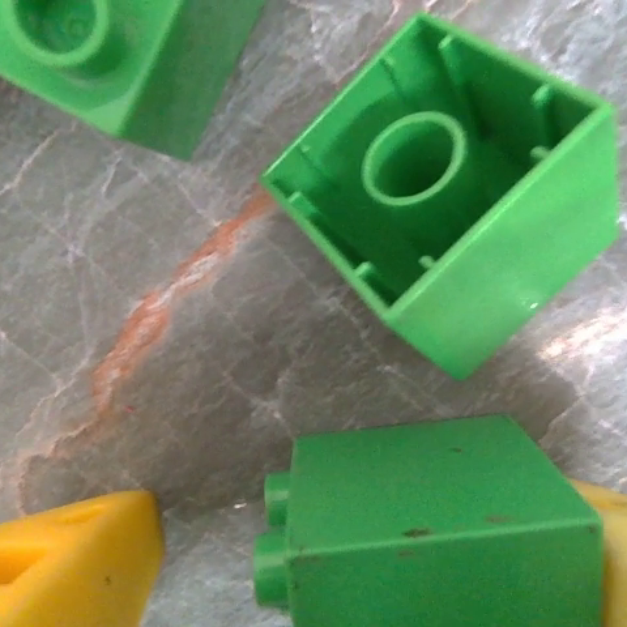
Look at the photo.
the green brick at (453, 182) width across (millimetres) ... 41
